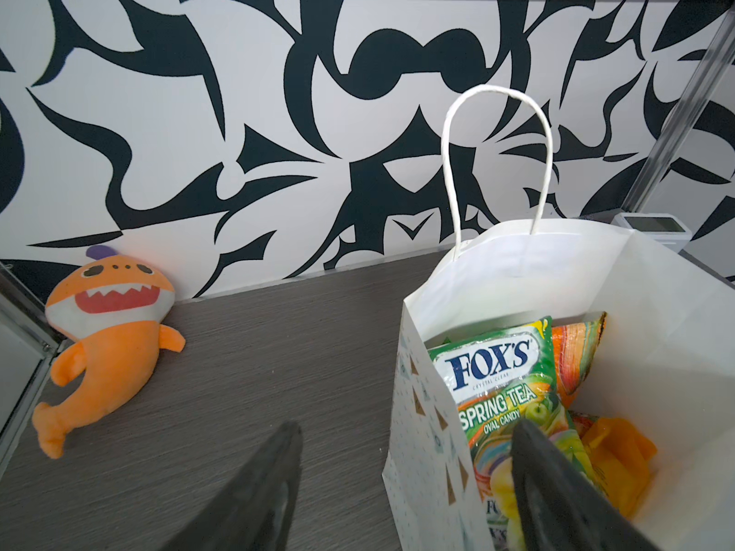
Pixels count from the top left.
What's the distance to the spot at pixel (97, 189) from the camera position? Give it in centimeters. ~44.1 centimeters
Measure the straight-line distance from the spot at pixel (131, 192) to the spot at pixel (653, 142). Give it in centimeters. ~98.8 centimeters
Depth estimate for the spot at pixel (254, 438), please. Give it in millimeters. ~389 millimeters
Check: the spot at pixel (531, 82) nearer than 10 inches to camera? No
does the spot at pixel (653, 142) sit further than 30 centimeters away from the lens Yes
